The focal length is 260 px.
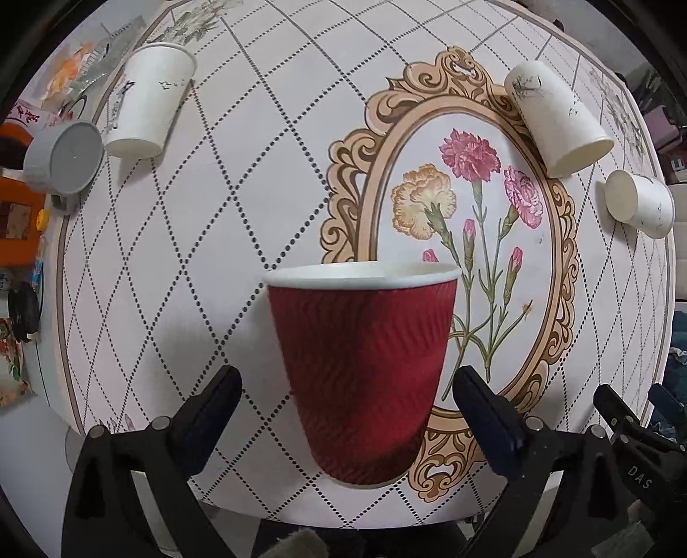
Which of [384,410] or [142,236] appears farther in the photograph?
[142,236]

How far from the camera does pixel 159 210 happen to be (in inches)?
6.28

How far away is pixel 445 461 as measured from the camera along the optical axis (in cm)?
16.5

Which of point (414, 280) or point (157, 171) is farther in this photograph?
point (157, 171)

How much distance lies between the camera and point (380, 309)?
0.07m

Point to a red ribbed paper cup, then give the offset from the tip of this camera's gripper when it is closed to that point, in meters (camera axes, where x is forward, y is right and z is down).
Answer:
(361, 374), offset (-0.048, 0.005, -0.008)

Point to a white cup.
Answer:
(146, 99)

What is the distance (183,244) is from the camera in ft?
0.53

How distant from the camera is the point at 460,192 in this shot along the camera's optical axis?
0.16 metres

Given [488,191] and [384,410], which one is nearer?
[384,410]

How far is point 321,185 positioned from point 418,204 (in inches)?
2.49

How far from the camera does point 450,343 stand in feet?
0.53

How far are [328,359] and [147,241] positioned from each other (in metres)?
0.18

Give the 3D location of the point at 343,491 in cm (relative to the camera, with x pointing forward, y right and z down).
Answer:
(16.5, -0.1, 15.9)

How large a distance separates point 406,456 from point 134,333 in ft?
0.70

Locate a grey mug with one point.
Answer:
[65, 157]

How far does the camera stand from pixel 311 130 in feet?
0.52

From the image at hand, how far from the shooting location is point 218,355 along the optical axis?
0.16 m

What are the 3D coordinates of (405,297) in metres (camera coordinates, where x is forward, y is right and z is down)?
(0.076, 0.018, 0.002)

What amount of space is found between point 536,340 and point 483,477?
129mm
